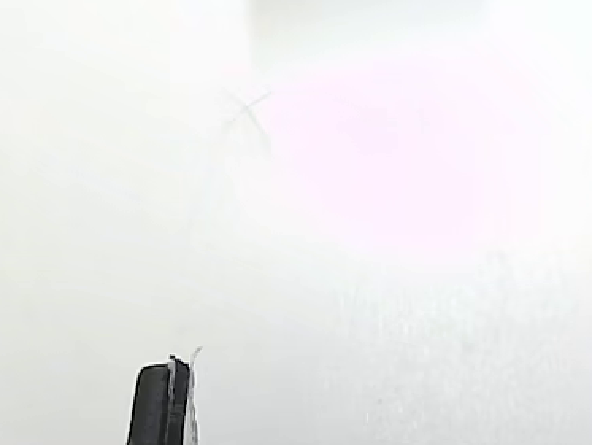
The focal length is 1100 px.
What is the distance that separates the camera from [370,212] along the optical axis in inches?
8.52

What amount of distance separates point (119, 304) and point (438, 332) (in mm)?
61

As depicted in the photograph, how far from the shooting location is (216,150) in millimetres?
219

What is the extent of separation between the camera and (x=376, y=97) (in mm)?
226

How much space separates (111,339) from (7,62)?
65 mm

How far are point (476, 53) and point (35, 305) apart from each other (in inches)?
4.19

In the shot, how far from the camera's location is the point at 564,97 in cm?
22.9

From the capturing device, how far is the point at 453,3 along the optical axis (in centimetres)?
23.6

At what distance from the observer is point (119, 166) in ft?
0.712

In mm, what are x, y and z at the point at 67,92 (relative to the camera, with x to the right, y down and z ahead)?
(-47, -27, 222)

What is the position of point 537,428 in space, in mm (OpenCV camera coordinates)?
(46, 39, 202)

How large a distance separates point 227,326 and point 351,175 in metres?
0.040

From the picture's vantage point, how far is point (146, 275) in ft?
0.686

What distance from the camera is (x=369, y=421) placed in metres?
0.201

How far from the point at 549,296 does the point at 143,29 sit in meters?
0.101

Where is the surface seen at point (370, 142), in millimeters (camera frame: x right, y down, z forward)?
(15, -16, 222)

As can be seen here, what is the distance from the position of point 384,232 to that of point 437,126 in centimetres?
2.6

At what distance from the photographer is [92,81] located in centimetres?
22.3
